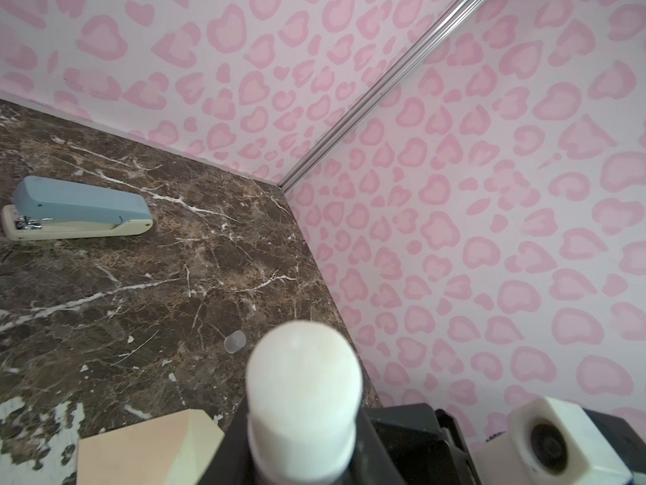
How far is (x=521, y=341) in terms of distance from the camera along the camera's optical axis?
611 mm

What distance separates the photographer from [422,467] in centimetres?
19.0

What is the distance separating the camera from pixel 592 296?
56.4cm

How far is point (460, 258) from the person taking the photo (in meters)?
0.669

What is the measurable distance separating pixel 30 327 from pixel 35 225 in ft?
0.358

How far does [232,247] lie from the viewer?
1.772ft

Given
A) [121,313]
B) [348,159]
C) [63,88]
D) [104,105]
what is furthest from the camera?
[348,159]

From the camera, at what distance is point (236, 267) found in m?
0.519

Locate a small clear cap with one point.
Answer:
(235, 340)

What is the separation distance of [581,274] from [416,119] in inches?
18.17

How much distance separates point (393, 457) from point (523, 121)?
682mm

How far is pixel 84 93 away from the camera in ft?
1.345

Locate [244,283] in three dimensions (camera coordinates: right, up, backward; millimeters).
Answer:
(-155, -74, -514)

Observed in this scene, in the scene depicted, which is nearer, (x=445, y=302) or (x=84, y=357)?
(x=84, y=357)

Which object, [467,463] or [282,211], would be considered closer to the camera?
[467,463]

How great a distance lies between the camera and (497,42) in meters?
0.645

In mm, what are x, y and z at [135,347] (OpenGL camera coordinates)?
(-232, -120, -313)

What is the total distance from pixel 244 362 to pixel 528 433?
1.211 feet
